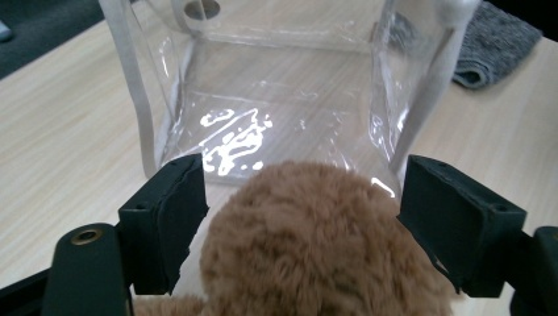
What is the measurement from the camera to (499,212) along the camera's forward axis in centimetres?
6.5

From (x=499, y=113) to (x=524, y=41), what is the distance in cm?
11.2

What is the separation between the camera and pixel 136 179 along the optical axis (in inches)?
10.68

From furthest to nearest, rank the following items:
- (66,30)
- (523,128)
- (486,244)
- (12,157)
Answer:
(66,30), (523,128), (12,157), (486,244)

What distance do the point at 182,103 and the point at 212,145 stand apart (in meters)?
0.067

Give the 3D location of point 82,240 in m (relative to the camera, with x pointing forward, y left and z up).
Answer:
(0.064, 0.045, -0.019)

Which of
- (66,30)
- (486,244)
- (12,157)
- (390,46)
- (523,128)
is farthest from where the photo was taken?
(66,30)

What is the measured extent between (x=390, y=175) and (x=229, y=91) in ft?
0.641

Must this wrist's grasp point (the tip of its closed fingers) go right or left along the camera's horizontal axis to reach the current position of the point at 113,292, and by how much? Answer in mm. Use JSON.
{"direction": "left", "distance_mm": 39}

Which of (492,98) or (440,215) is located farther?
(492,98)

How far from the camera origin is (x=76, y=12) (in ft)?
4.431

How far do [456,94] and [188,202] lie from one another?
1.160ft

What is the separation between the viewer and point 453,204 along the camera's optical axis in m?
0.077

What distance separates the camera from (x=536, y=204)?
0.889ft

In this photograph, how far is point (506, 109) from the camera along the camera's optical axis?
1.067ft

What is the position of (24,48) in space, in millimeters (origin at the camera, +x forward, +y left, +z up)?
(1227, 1101, 476)

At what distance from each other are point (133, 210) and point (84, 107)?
0.308 meters

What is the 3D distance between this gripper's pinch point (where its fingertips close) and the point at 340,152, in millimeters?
187

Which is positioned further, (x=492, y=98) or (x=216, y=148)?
(x=492, y=98)

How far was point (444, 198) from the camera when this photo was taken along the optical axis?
0.081 m

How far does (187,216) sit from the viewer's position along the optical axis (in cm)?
8.6

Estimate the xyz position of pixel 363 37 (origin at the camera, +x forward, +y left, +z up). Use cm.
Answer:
(37.7, -11.2, 16.0)

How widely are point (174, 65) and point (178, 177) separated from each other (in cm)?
30.1

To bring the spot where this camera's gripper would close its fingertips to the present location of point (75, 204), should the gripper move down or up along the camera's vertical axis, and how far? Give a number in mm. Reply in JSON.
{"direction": "down", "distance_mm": 35}

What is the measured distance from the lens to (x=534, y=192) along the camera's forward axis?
27.7 centimetres

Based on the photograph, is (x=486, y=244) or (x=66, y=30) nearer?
(x=486, y=244)

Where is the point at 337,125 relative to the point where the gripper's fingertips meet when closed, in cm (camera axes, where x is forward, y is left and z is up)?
(19.4, -5.3, 4.2)
